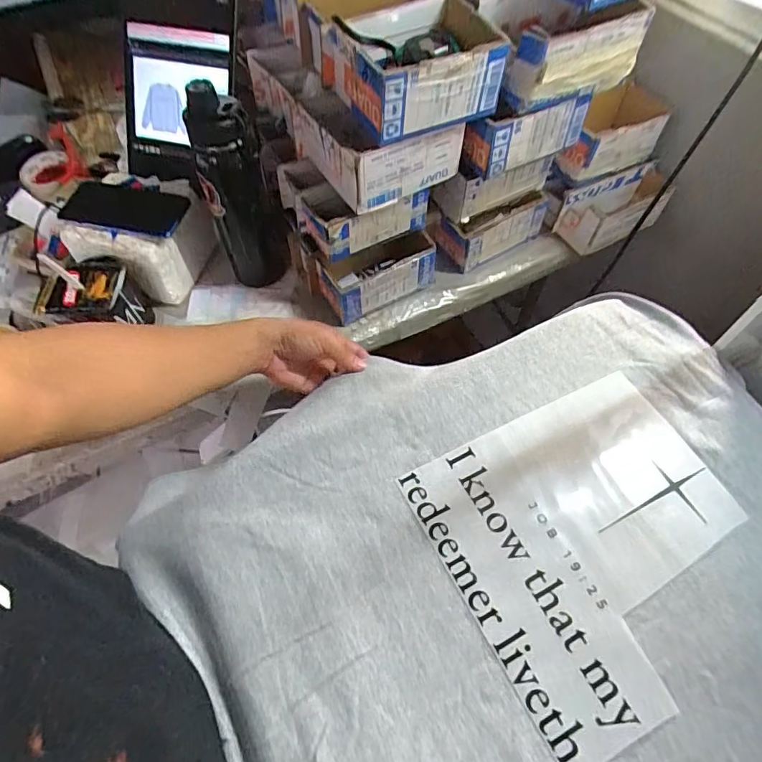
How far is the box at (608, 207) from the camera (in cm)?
74.7
